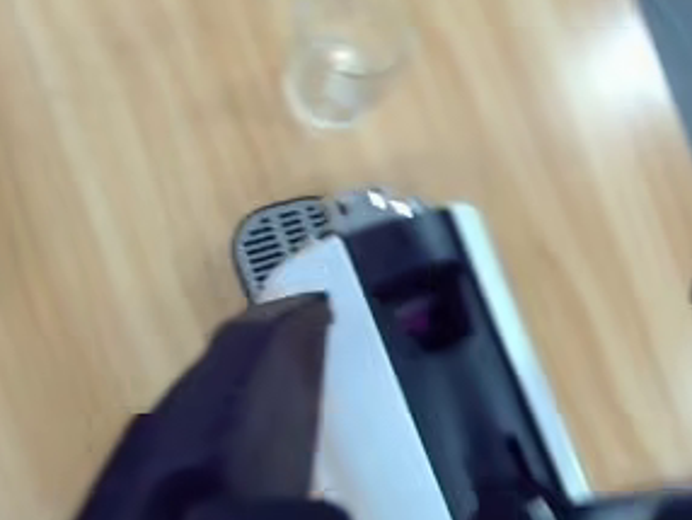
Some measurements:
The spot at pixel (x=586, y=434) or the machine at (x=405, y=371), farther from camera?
spot at pixel (x=586, y=434)
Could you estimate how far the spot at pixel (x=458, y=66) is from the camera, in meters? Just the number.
0.581
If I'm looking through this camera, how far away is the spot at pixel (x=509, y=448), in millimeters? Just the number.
285
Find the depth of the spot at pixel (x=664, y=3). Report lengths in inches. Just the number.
62.6
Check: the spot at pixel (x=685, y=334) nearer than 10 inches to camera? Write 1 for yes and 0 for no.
0
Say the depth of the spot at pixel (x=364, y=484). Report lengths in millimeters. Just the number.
299
